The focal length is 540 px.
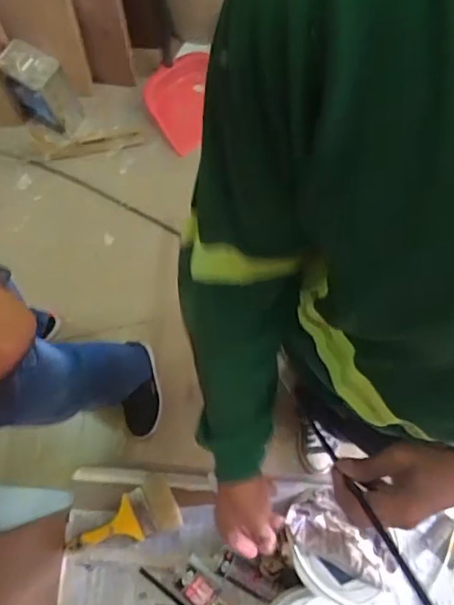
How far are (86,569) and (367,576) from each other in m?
0.54

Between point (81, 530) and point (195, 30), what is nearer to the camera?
point (81, 530)

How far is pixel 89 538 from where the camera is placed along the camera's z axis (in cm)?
102.2

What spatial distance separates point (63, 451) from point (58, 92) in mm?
963

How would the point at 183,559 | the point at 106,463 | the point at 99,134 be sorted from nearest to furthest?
the point at 183,559 → the point at 106,463 → the point at 99,134

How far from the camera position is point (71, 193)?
5.271 ft

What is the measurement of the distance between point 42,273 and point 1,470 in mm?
534

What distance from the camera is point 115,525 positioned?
1022 mm

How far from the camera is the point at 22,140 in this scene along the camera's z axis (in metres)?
1.63

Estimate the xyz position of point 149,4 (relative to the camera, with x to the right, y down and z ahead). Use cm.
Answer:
(-20.9, -80.6, 150.3)

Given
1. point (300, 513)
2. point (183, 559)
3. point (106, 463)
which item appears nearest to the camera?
point (300, 513)

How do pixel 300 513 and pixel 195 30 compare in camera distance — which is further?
pixel 195 30

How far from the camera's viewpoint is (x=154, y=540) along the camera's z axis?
1.03 meters

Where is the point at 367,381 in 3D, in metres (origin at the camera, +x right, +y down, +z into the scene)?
(0.116, 0.066, 0.442)

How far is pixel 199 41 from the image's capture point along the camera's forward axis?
5.428 feet

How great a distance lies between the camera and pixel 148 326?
1.53m

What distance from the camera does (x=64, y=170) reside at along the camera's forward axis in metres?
1.61

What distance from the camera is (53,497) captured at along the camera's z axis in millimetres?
1469

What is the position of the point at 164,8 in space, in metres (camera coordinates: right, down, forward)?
(-0.170, -0.808, 1.524)

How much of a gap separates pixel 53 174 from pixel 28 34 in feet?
2.21

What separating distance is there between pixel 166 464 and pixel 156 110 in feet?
3.34

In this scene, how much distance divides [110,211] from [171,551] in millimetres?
966

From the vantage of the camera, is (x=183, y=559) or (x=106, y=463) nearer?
(x=183, y=559)
